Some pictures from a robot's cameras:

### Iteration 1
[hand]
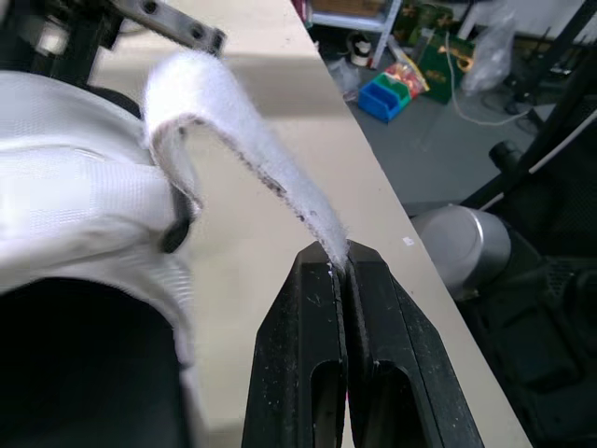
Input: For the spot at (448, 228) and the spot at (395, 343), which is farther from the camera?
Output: The spot at (448, 228)
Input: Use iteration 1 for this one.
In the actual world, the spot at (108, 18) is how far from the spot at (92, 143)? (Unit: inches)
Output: 2.9 inches

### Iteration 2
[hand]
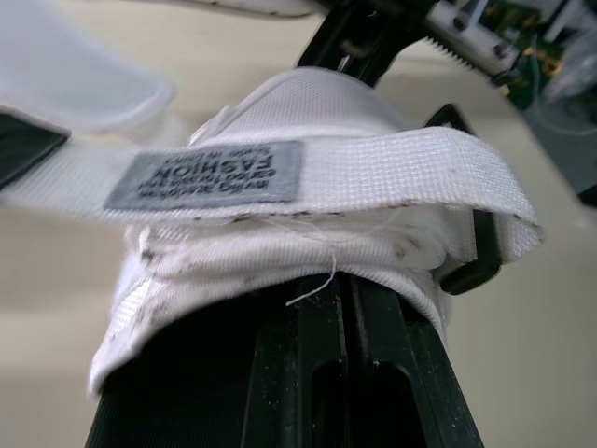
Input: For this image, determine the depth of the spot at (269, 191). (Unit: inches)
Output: 2.5 inches
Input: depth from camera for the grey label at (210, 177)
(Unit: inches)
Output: 2.6 inches
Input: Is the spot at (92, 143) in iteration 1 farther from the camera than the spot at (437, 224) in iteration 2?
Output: Yep
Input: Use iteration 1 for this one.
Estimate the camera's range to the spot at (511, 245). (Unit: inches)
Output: 13.5 inches
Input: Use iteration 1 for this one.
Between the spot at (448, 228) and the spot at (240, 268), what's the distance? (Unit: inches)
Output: 10.1 inches
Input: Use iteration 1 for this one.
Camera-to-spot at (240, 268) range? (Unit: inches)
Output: 6.6 inches
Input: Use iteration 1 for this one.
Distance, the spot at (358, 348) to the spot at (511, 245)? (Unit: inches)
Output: 13.3 inches
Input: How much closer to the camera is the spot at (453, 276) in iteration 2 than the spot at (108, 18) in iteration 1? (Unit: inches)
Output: 2.4 inches
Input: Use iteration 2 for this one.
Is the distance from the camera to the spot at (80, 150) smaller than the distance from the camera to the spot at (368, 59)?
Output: Yep
